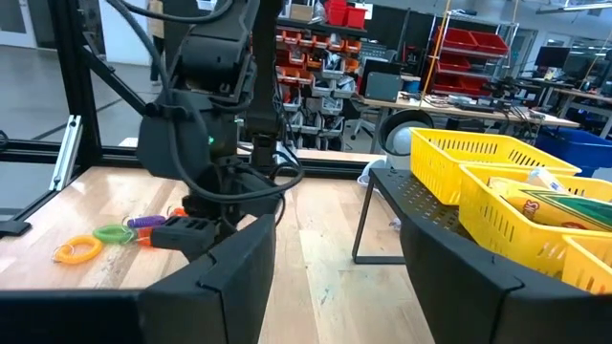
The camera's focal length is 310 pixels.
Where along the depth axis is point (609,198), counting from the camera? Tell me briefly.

Looks like 0.286 m.

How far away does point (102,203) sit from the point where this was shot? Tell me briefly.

Its depth is about 0.530 m.

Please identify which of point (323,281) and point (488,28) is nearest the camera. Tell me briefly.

Looks like point (323,281).

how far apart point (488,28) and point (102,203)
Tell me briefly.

~5.715 m

